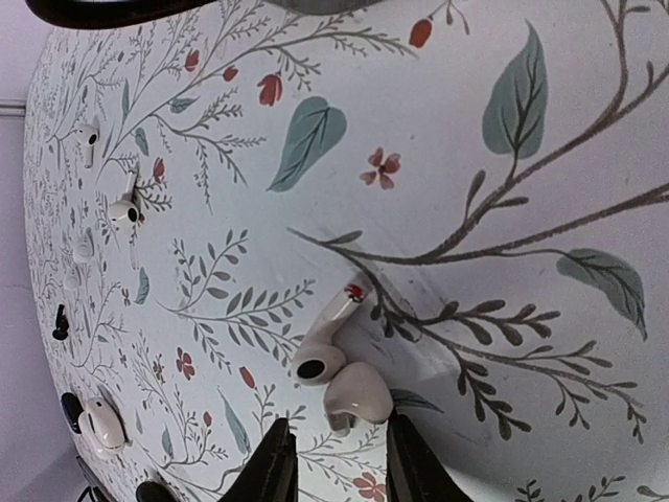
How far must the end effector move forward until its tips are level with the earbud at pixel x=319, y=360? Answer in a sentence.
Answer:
For the fingertips to be even with the earbud at pixel x=319, y=360, the arm must advance 1.3 cm.
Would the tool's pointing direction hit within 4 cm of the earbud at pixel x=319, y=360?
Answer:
Yes.
